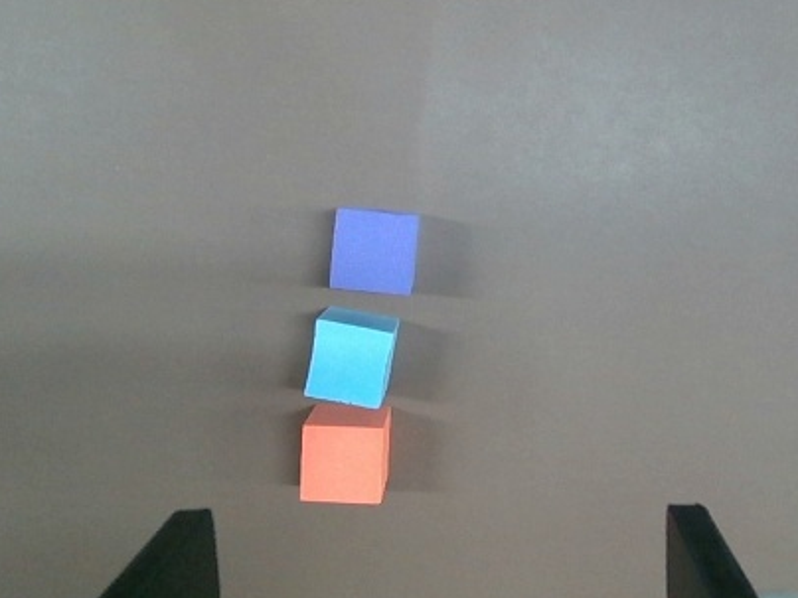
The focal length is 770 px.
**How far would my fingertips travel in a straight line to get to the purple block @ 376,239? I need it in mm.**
Approximately 417 millimeters.

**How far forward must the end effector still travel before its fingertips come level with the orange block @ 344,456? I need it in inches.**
Approximately 16.0 inches.

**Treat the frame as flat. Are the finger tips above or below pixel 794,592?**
Above.

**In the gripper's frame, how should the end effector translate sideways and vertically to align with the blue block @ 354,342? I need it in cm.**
9.0 centimeters left, 6.4 centimeters down.

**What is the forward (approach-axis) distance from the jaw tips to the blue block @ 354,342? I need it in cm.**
Approximately 41.1 centimeters.

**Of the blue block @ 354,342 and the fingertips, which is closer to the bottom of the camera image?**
The fingertips.

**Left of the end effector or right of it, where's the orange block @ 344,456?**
Left.

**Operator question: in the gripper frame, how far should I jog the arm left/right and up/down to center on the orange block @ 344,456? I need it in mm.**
99 millimeters left, 153 millimeters down.

